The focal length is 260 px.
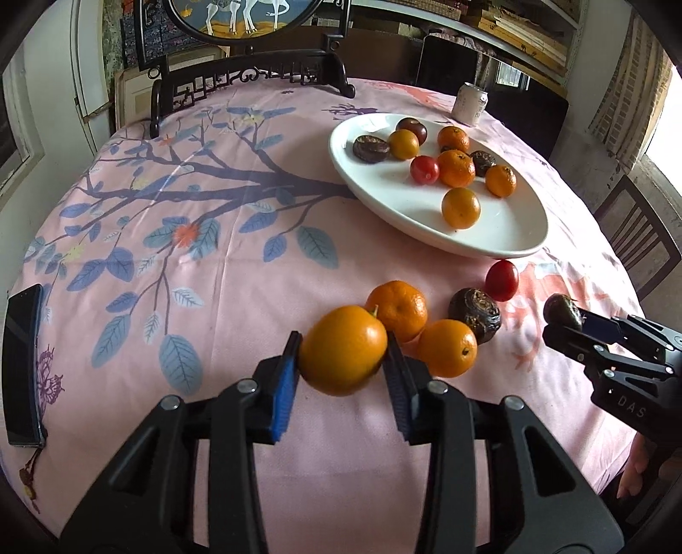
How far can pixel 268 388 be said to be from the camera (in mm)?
75

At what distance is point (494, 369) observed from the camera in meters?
0.15

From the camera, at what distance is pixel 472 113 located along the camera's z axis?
16.56 inches

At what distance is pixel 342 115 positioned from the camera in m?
0.35

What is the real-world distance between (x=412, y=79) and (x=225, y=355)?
127.1 centimetres

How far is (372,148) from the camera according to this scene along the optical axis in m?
0.25

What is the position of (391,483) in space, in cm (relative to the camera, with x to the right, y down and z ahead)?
(2.8, 11.6, 10.6)

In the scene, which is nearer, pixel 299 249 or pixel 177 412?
pixel 177 412

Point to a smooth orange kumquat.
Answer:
[343, 350]

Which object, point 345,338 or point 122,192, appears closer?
point 345,338

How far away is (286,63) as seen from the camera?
386 mm

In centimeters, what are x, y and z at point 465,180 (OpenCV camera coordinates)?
(13.2, -9.6, 24.5)

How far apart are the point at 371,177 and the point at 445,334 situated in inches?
6.87

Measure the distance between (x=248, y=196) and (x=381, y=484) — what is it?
0.796 ft

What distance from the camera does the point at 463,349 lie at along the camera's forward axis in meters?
0.13

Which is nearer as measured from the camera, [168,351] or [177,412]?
[177,412]

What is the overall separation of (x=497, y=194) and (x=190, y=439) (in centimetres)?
34.5

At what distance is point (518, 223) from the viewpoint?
243 millimetres
